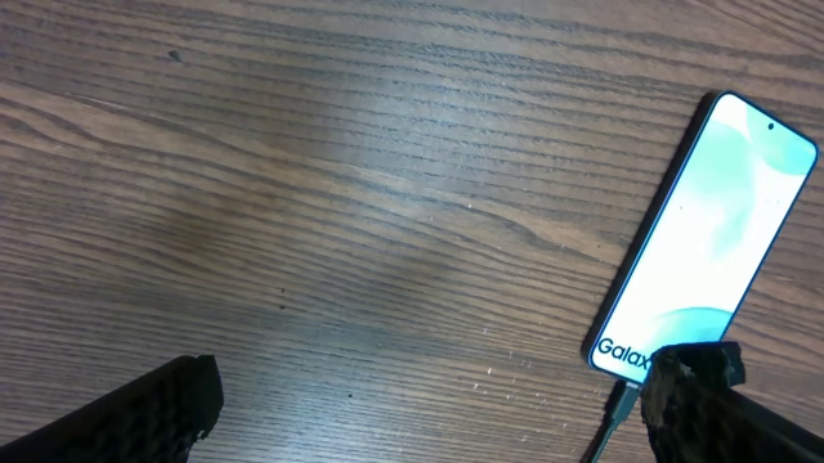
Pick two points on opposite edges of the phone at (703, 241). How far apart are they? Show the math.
True span ≈ 15.7 cm
Opposite edges: (634, 381), (768, 113)
Span in the image = sqrt((768 - 634)^2 + (381 - 113)^2) = 300 px
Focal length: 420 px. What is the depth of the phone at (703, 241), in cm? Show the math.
Distance = focal length * true span / span in the image = 420 * 15.7 / 300 = 22.0 cm
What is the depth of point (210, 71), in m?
0.171
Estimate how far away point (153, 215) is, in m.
0.176
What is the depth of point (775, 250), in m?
0.241
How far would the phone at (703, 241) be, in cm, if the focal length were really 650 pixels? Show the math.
Distance = focal length * true span / span in the image = 650 * 15.7 / 300 = 34.0 cm
